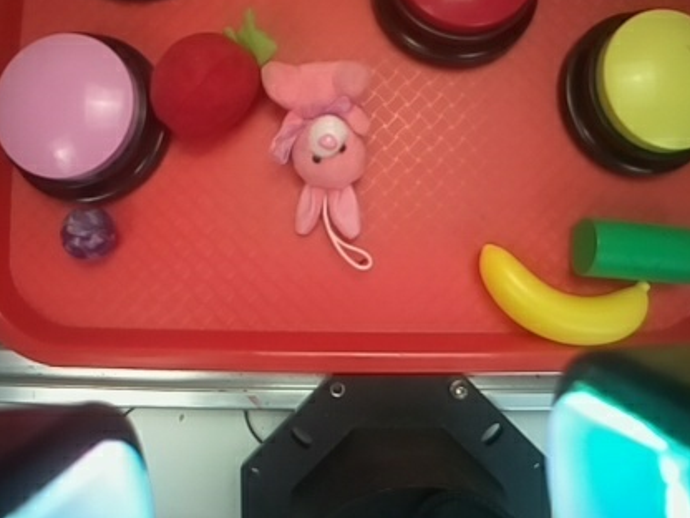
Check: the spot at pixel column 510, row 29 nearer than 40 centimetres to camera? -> yes
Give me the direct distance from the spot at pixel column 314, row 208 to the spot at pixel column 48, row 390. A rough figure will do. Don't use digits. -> seventeen centimetres
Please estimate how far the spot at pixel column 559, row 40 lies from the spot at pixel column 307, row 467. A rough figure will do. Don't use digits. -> twenty-five centimetres
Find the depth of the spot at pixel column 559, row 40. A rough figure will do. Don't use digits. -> twenty-eight centimetres
